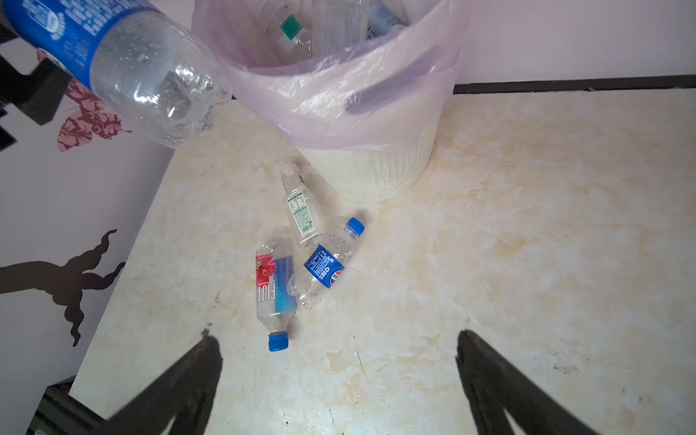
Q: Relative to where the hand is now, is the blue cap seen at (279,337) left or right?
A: I'd say left.
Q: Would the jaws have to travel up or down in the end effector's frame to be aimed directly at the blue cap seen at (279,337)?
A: Shift down.
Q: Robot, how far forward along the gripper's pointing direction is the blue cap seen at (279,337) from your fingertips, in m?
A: 0.193 meters ahead.
